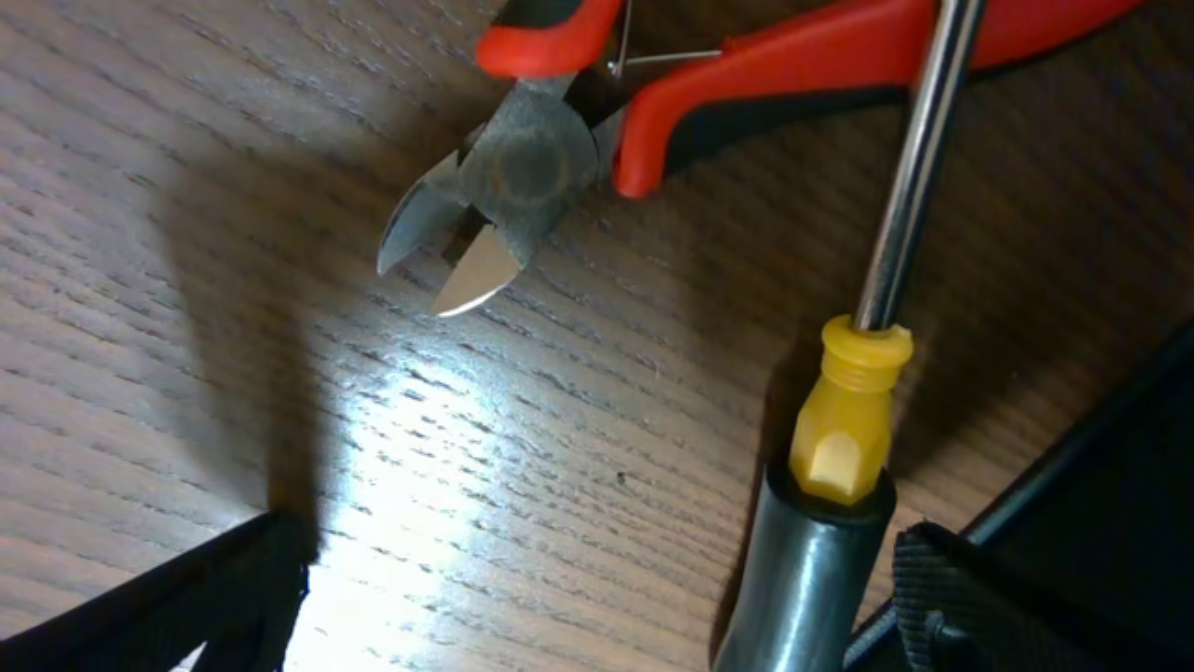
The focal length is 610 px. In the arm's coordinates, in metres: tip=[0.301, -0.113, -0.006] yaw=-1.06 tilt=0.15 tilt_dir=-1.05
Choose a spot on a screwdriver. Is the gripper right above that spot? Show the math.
Screwdriver: pixel (842, 465)
Going straight down, the gripper lands at: (590, 519)
Error right in the image ≈ 0.032 m
Error up in the image ≈ 0.021 m
Image right, in the arm's axes = (cos(yaw), sin(yaw)) = (cos(-1.06), sin(-1.06)) = (0.489, -0.872)
Image up, in the arm's axes = (-sin(yaw), cos(yaw)) = (0.872, 0.489)
Move = error right · image right + error up · image up = 0.032 · (0.489, -0.872) + 0.021 · (0.872, 0.489) = (0.034, -0.018) m
Target = tip + move = (0.301, -0.113) + (0.034, -0.018) = (0.335, -0.131) m
Length of the move = √(0.034² + (-0.018)²) = 0.038 m
Lined up (within 0.02 m)? 0.038 ≥ 0.02, so no
